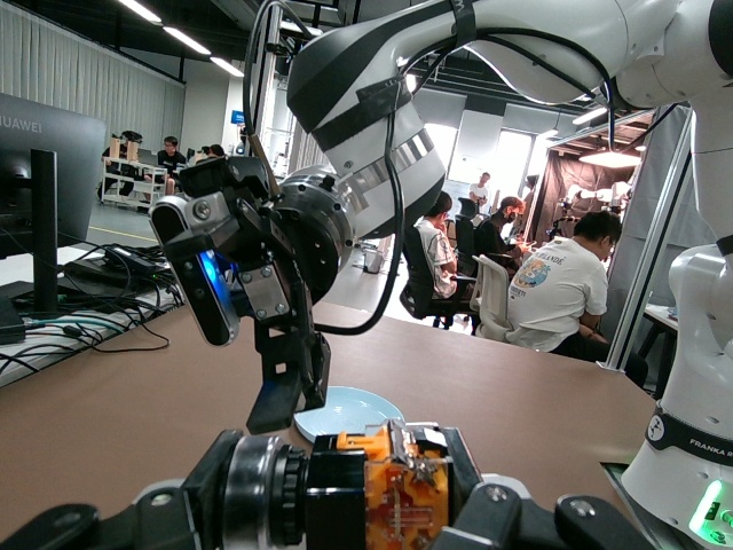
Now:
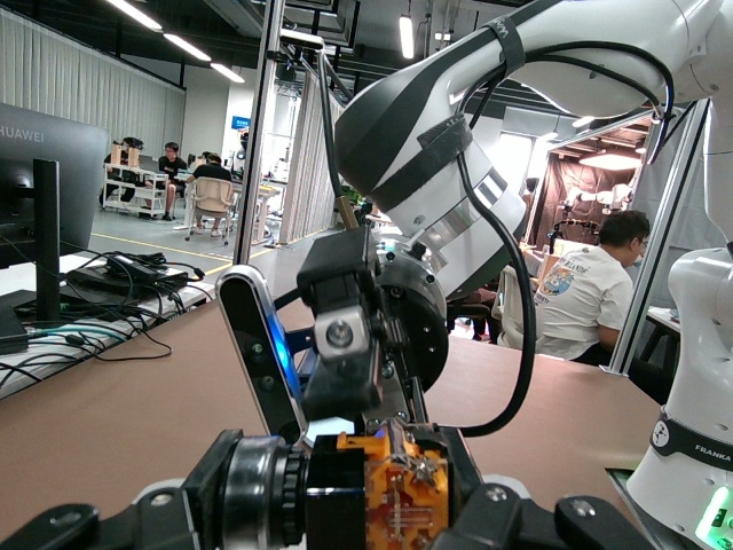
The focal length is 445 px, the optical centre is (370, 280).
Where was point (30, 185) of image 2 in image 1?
[27, 175]
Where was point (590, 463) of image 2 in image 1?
[585, 457]
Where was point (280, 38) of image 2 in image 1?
[279, 30]
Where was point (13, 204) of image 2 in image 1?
[10, 195]
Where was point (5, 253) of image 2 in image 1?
[3, 244]
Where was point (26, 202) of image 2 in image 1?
[24, 192]
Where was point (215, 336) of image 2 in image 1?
hidden
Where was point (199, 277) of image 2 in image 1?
hidden
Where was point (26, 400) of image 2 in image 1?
[24, 389]
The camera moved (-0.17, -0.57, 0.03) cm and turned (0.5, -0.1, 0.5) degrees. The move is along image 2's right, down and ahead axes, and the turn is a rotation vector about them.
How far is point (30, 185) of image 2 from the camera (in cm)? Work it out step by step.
Same point in image 1: (27, 175)
Lens distortion: small
Without the rotation = (27, 175) rotated by (-0.5, 0.1, -0.5) degrees = (28, 182)
Shift in y = 182 - 185 = -3 px, too small to triangulate
Depth by eye ~ 90.5 cm
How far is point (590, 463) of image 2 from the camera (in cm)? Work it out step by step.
Same point in image 1: (585, 457)
Lens distortion: small
Without the rotation = (585, 457) rotated by (-0.5, 0.1, -0.5) degrees = (588, 460)
Shift in y = 460 - 463 = -3 px, too small to triangulate
Depth by eye ~ 78.3 cm
